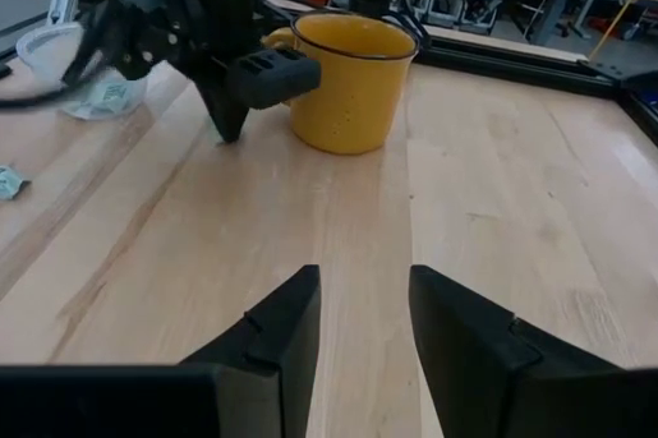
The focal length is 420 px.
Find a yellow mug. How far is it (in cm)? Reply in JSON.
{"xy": [334, 111], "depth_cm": 34.5}
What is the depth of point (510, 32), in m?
2.763
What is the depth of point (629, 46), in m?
3.173
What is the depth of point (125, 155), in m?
0.336
